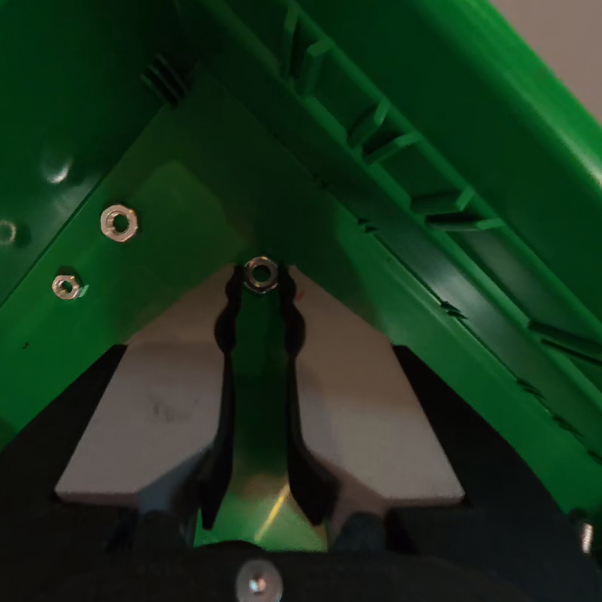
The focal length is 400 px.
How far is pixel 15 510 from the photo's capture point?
2.25 inches

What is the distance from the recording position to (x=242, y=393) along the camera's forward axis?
168 millimetres

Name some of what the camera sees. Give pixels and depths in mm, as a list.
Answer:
- green bin (458, 45): 54 mm

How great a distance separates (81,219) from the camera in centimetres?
14.8

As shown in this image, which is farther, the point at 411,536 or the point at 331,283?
the point at 331,283

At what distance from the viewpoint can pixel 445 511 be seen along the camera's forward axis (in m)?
0.064

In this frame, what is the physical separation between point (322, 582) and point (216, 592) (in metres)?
0.013

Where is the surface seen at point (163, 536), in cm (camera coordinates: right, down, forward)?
(-2.0, 3.4, 5.6)

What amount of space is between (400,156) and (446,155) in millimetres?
14

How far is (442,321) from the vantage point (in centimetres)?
16.6

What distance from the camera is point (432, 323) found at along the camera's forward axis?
0.166 metres

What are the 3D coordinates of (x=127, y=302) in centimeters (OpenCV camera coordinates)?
(-7.1, 0.0, 15.6)

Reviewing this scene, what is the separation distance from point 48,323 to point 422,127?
15.4 cm

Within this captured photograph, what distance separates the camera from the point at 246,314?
0.528ft

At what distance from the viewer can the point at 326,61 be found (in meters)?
0.079
